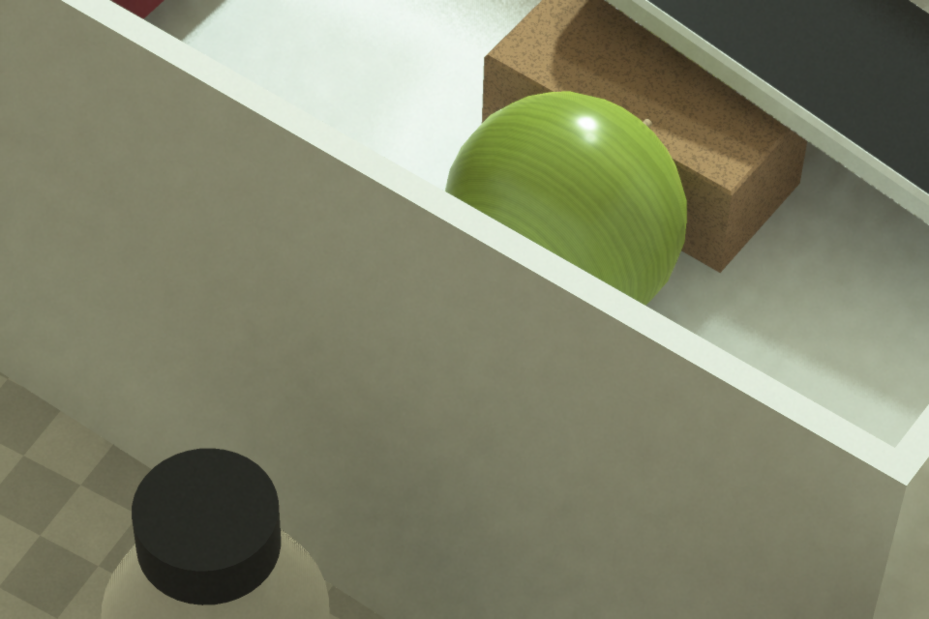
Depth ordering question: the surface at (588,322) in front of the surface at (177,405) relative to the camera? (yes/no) yes
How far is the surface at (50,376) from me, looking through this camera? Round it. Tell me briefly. Estimated at 73 cm.
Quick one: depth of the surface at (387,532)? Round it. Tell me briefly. Depth: 68 cm.
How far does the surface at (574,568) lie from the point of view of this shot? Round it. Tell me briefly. 63 cm.
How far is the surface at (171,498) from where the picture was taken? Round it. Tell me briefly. 57 cm.
